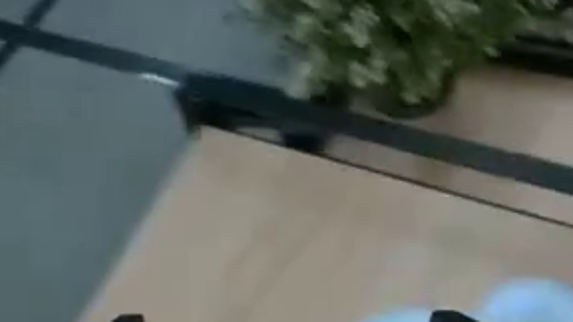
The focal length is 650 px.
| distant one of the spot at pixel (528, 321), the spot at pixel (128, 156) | the spot at pixel (128, 156) |
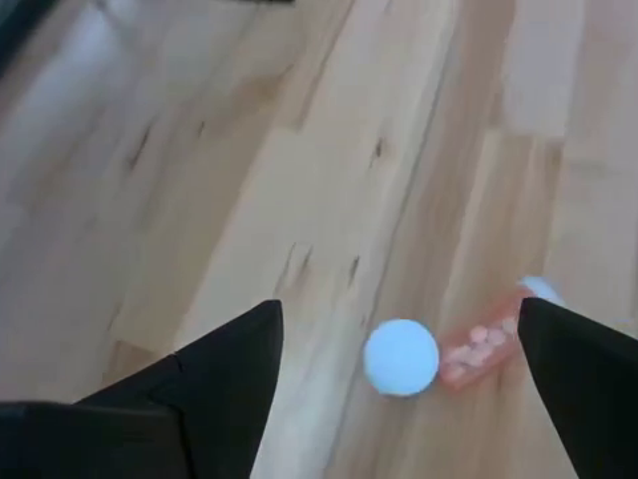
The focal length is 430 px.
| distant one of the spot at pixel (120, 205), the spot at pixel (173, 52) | the spot at pixel (173, 52) |
